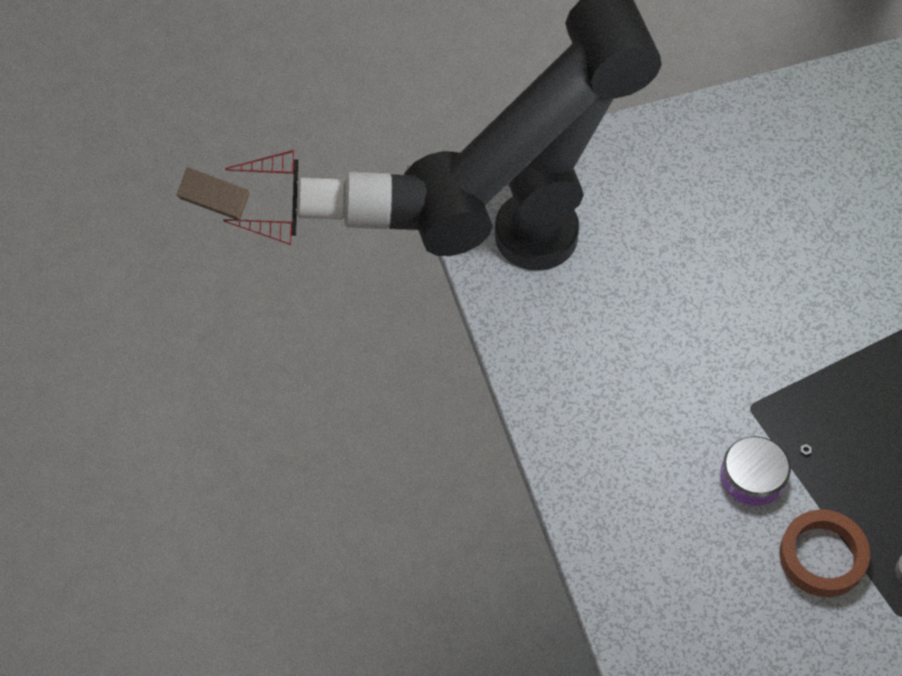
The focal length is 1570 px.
Pick the nearer of the point at (372,395) and the can at pixel (755,471).
Answer: can at pixel (755,471)
How far is the point at (252,225) from where the picture was taken? (in m) Just the number.
Answer: 3.23
How far is the point at (559,0) to the box at pixel (213,194)? (in m) Just the number.
Answer: 1.84
Is the separation between the box at pixel (213,194) and the camera under 0.9 m?
Answer: No
I want the one farther from the camera, the point at (572,91) or the point at (559,0).
Answer: point at (559,0)
Tell me the distance from the camera to the point at (732,378). (in m) Just the number.
Answer: 2.08
Need depth of the point at (541,88) from the camera. (in m) Just the number.
Answer: 1.88
Length of the straight line joining the can at pixel (755,471) and the point at (572,91)? (in m) Just the number.
Answer: 0.53
